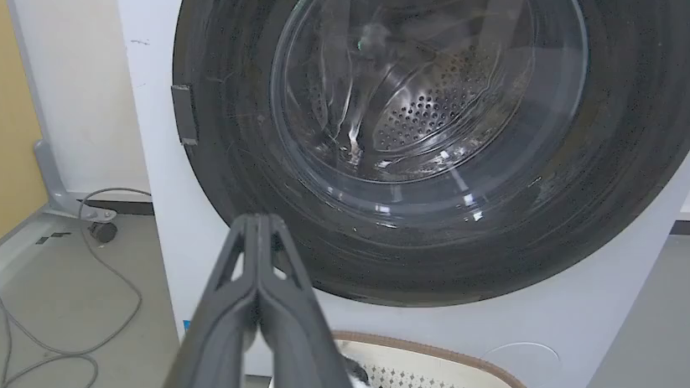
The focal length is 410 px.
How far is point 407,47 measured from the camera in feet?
1.485

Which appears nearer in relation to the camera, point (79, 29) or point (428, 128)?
point (428, 128)

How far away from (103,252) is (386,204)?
0.788 m

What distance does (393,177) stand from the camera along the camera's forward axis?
20.35 inches

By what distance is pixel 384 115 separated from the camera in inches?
19.33

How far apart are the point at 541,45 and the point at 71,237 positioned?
110.9 centimetres

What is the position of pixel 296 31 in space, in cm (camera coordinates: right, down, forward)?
(-4.9, -16.5, 41.5)

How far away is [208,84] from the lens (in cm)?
39.0

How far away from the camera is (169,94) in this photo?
41.3cm

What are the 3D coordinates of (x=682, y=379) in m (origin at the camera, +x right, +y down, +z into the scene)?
(0.551, 0.306, 0.745)

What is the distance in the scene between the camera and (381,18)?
432mm

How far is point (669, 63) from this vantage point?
397mm

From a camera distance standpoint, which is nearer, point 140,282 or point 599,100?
point 599,100

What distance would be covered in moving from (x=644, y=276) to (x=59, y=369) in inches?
34.90

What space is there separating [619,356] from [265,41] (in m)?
0.795

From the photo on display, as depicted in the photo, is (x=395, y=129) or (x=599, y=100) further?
(x=395, y=129)

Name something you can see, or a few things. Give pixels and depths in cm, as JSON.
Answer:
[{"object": "steel drum", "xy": [431, 104], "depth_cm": 48.6}]

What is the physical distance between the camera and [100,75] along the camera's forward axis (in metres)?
0.909
